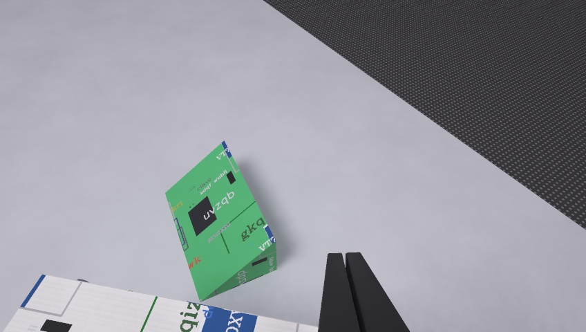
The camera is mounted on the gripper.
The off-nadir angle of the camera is 43 degrees.
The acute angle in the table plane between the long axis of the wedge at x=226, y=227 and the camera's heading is 26 degrees.
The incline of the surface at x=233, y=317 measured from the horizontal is 0 degrees.
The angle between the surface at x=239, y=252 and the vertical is 56 degrees.
